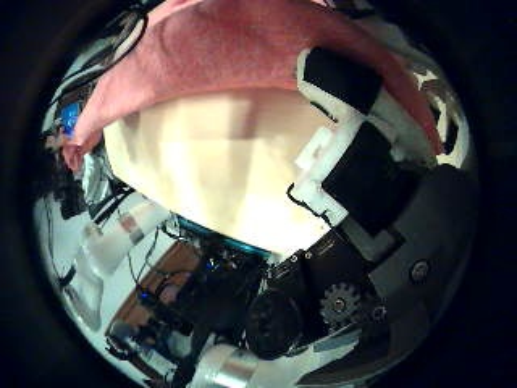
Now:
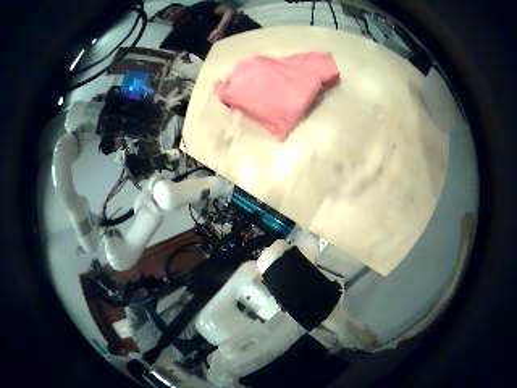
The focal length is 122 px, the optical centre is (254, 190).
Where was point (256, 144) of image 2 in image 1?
[158, 137]
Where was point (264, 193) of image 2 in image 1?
[203, 216]
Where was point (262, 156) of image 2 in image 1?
[173, 154]
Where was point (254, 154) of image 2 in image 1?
[163, 155]
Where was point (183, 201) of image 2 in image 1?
[114, 259]
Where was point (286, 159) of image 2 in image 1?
[211, 146]
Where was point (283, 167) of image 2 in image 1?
[212, 165]
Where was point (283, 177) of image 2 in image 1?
[219, 184]
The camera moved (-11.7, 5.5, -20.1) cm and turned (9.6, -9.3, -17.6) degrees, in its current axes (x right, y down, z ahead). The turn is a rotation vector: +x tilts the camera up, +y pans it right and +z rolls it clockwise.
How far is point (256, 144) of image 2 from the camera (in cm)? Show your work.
In image 1: (158, 137)
Lens distortion: too large to triangulate
Depth by eye: about 41.8 cm
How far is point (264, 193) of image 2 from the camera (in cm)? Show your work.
In image 1: (203, 216)
Lens distortion: small
Without the rotation = (203, 216) rotated by (-9.6, 9.3, 17.6) degrees = (215, 222)
Parallax in x = 215 - 264 = -49 px
Pixels from centre = 215 - 254 = -39 px
Depth = (focal length * move right - pixels from centre * move ahead) / parallax = (122 * (-11.7) - (-39) * (-20.1)) / (-49) = (-1427.4 - 783.9) / (-49) = -2211.3 / (-49) = 45.1 cm
